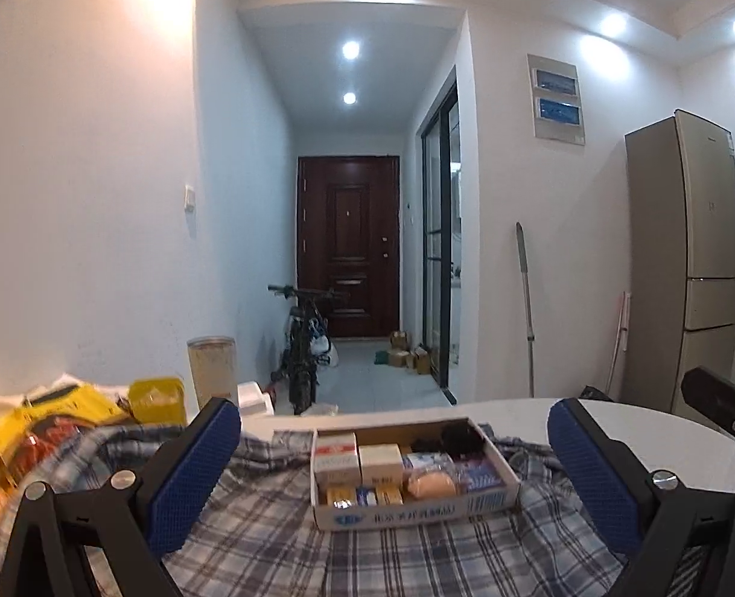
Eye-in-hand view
farthest of the surface at (451, 531) and the surface at (430, 136): surface at (430, 136)
larger camera distance the surface at (521, 41) or the surface at (146, 495): surface at (521, 41)
estimated 3D distance, the surface at (430, 136) to the surface at (285, 271) (m): 1.9
depth to the surface at (335, 204) (m): 4.3
the surface at (285, 271) z-depth (m): 3.6
